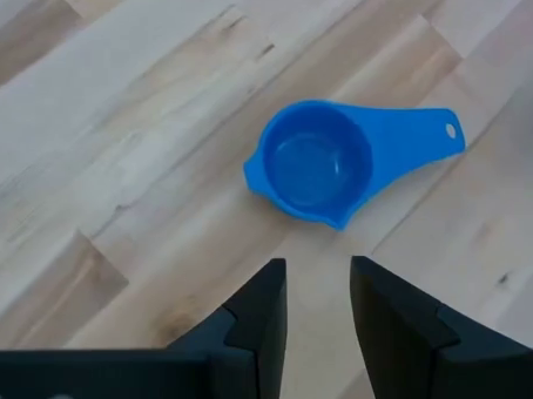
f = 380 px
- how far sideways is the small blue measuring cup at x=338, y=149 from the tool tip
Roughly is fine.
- right: 2 cm
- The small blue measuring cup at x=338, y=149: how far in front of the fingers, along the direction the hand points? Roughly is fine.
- 13 cm
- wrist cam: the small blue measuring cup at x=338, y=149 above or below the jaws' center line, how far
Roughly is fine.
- up: 1 cm
